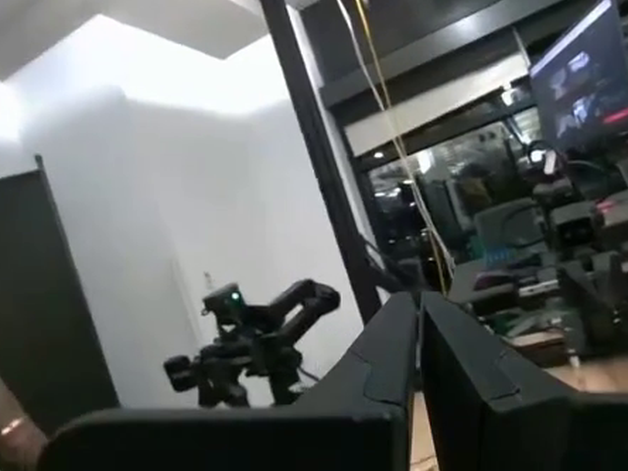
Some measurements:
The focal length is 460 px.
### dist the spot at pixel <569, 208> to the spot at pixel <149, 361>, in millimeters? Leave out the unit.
2890

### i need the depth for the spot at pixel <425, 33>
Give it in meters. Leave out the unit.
3.340

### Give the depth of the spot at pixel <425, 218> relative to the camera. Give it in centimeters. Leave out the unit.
368.4

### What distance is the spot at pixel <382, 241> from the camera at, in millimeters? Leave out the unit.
3916

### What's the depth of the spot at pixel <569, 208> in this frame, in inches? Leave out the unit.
21.6

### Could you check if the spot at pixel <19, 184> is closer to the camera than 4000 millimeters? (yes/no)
Yes

